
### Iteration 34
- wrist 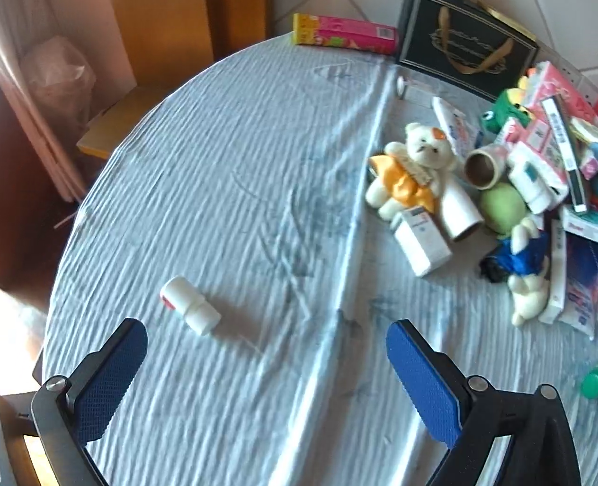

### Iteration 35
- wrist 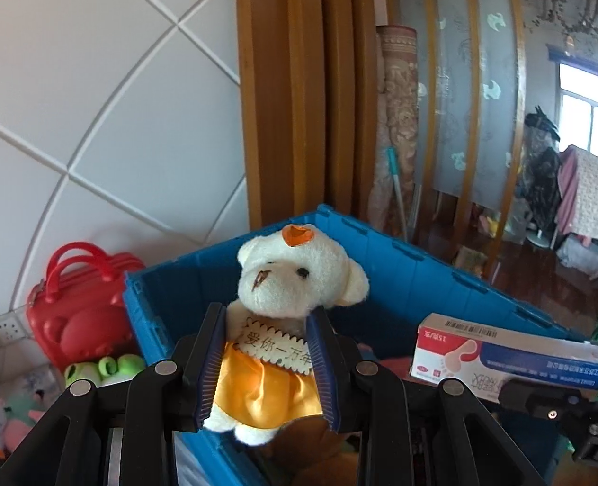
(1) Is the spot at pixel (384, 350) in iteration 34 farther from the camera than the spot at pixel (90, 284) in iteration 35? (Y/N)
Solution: N.
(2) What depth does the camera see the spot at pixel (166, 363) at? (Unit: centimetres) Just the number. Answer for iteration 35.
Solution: 7.7
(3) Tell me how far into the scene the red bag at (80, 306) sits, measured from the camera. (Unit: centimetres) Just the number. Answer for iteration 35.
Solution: 43.4
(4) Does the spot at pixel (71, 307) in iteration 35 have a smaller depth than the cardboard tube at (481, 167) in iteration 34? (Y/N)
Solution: N.
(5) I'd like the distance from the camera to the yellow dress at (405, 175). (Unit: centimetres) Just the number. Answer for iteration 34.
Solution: 27.6
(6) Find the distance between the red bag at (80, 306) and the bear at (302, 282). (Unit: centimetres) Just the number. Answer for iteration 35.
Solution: 53.2
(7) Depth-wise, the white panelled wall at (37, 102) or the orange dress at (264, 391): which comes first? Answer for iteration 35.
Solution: orange dress
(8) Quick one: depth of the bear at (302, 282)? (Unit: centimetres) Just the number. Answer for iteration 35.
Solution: 11.8
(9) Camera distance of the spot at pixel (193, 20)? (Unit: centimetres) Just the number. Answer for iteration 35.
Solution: 52.4
